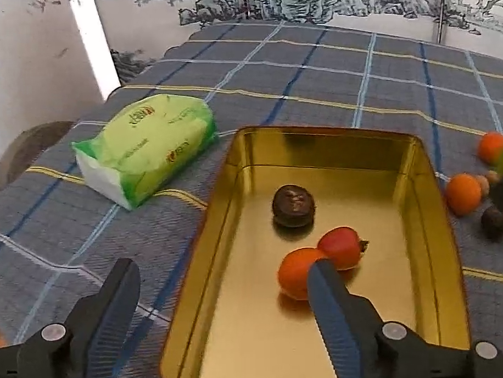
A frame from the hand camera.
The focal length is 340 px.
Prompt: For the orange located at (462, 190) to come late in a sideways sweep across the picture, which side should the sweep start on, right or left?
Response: left

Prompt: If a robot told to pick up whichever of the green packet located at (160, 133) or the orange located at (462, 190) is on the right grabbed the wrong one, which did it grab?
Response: the green packet

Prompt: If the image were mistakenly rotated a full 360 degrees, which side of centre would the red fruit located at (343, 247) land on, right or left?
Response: right

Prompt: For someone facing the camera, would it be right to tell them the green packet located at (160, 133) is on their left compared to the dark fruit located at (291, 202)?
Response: no

